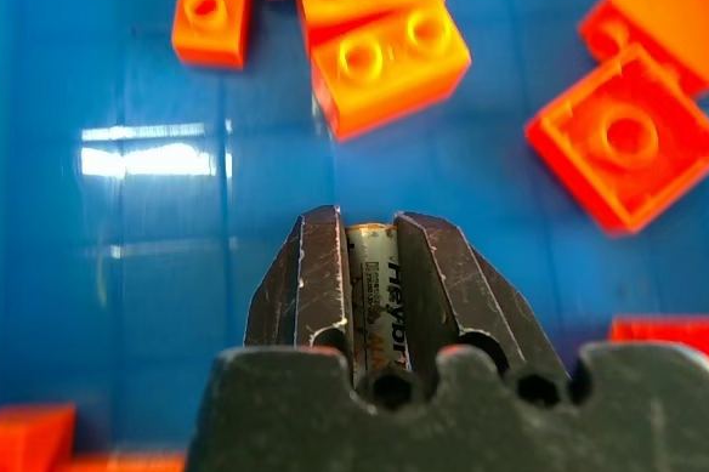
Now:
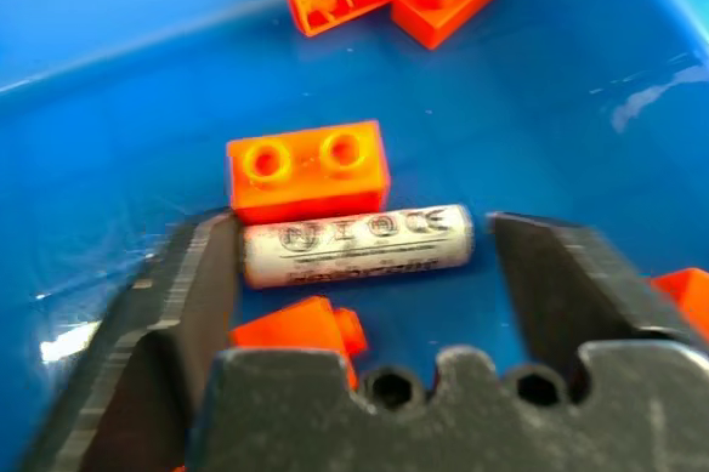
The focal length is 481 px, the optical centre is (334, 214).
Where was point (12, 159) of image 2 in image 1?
out of view
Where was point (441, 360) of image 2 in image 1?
on the gripper
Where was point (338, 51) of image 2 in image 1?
out of view
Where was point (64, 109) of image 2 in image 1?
out of view
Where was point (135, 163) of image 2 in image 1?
out of view
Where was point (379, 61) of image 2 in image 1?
out of view
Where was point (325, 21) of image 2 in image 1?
out of view
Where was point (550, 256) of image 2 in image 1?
on the gripper
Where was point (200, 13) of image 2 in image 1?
out of view
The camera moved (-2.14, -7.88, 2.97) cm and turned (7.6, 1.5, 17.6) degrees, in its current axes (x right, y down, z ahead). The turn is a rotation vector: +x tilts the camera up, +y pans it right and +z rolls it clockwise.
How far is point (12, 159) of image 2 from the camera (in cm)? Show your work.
Match in image 1: out of view, so can't triangulate
Depth ≈ 12.0 cm
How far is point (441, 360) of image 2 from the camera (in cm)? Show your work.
Match in image 1: it moves with the camera, so can't triangulate
Depth ≈ 5.9 cm
